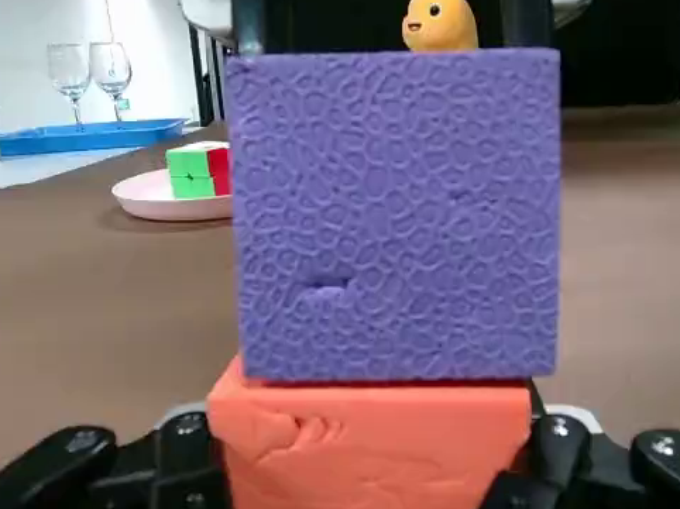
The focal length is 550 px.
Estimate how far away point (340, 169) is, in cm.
9.0
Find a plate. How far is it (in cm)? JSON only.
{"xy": [154, 207], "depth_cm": 45.4}
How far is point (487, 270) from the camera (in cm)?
9.3
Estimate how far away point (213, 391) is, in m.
0.101
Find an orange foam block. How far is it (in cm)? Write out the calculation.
Position in the image: (313, 451)
Edges: (217, 437), (510, 463)
Size in the image = sqrt((510 - 217)^2 + (463 - 437)^2) = 294 px
Actual size ≈ 5.4 cm
Distance = focal length * actual size / size in the image = 550 * 5.4 / 294 = 10.1 cm
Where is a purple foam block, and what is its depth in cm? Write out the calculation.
Position in the image: (398, 175)
Edges: (392, 52), (399, 380)
Size in the image = sqrt((399 - 392)^2 + (380 - 52)^2) = 328 px
Actual size ≈ 5.6 cm
Distance = focal length * actual size / size in the image = 550 * 5.6 / 328 = 9.4 cm
